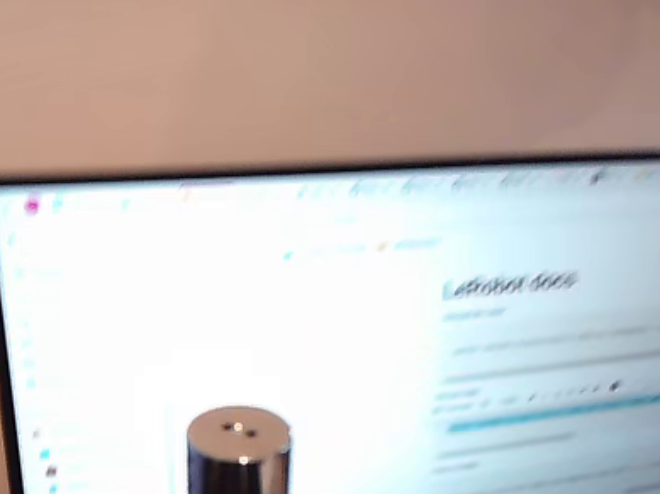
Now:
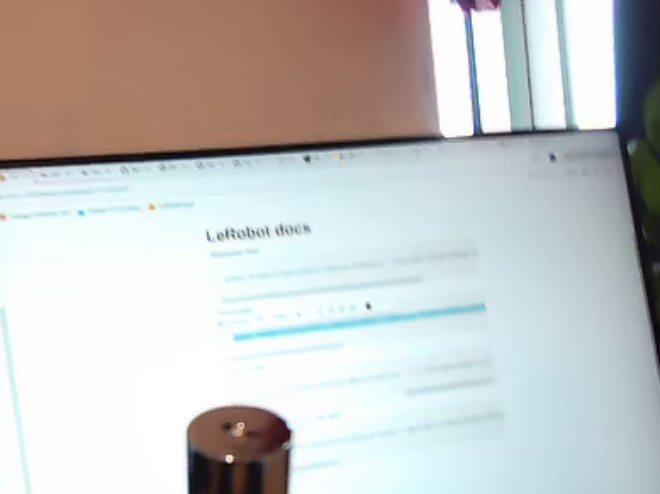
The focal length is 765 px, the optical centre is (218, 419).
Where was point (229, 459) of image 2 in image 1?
moved
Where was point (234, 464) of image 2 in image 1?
moved
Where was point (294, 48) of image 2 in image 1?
out of view
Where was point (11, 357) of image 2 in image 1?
[170, 455]
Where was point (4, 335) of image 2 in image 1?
[164, 426]
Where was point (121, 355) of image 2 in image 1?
[307, 450]
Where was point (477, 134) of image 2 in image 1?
out of view
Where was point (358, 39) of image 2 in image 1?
out of view
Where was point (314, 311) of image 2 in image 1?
[550, 392]
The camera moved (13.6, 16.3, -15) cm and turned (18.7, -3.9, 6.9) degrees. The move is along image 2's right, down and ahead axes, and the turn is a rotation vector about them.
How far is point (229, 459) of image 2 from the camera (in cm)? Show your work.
Same point in image 1: it moved, so can't triangulate
Estimated depth ≈ 10.8 cm
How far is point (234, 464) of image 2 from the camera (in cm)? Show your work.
Same point in image 1: it moved, so can't triangulate
Estimated depth ≈ 10.8 cm
